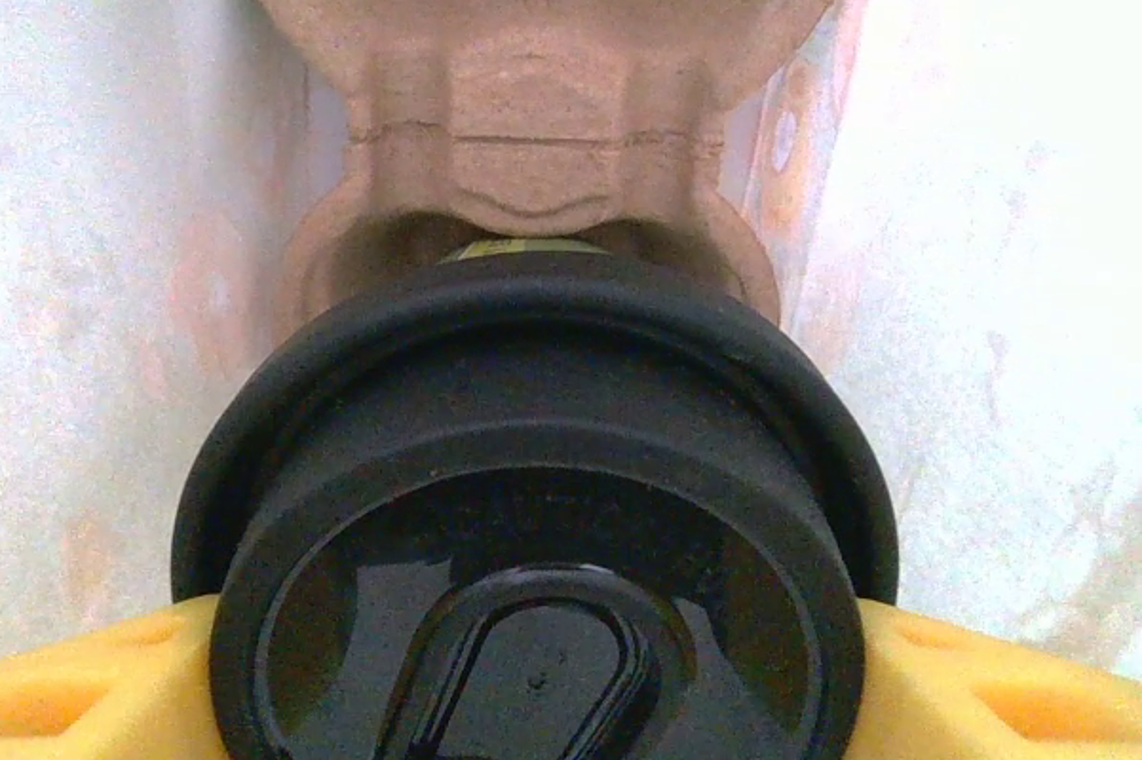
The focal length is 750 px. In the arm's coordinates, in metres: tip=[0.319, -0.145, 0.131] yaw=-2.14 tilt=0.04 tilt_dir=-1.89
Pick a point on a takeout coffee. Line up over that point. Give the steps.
Takeout coffee: pixel (534, 565)
Going straight down, the gripper lands at: (534, 633)
Gap right in the image ~ 0.000 m
Gap up in the image ~ 0.020 m
Image right, in the arm's axes = (cos(yaw), sin(yaw)) = (cos(-2.14), sin(-2.14)) = (-0.539, -0.842)
Image up, in the arm's axes = (-sin(yaw), cos(yaw)) = (0.842, -0.539)
Move = gap right * image right + gap up * image up = 0.000 * (-0.539, -0.842) + 0.020 * (0.842, -0.539) = (0.017, -0.011) m
New position = tip + move = (0.319, -0.145) + (0.017, -0.011) = (0.336, -0.156) m
Length of the move = sqrt(0.017**2 + (-0.011)**2) = 0.02025 m
Lined up before moving (within 0.02 m)? 0.02025 >= 0.02, so no
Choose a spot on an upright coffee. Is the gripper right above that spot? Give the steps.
Upright coffee: pixel (534, 470)
Going straight down, the gripper lands at: (534, 633)
Gap right in the image ~ 0.000 m
Gap up in the image ~ 0.031 m
Image right, in the arm's axes = (cos(yaw), sin(yaw)) = (cos(-2.14), sin(-2.14)) = (-0.539, -0.842)
Image up, in the arm's axes = (-sin(yaw), cos(yaw)) = (0.842, -0.539)
Move = gap right * image right + gap up * image up = 0.000 * (-0.539, -0.842) + 0.031 * (0.842, -0.539) = (0.026, -0.017) m
New position = tip + move = (0.319, -0.145) + (0.026, -0.017) = (0.345, -0.162) m
Length of the move = sqrt(0.026**2 + (-0.017)**2) = 0.031 m
Lined up (within 0.02 m)? 0.031 >= 0.02, so no
